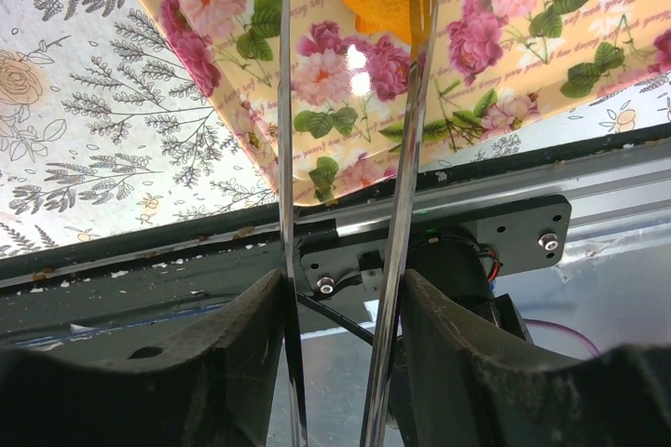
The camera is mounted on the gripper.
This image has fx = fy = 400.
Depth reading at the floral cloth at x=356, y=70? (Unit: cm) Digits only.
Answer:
21.7
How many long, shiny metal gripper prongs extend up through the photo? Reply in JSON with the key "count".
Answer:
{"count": 2}
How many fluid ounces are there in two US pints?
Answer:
Two US pints equal 32 US fluid ounces.
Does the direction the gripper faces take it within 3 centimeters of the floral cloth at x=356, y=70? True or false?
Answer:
true
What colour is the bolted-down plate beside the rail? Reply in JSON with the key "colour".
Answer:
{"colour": "black"}
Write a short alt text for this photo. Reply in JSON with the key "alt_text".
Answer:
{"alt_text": "A gripper's view looking down at flower-patterned surfaces beside a dark metal rail and a mounted mechanical part."}
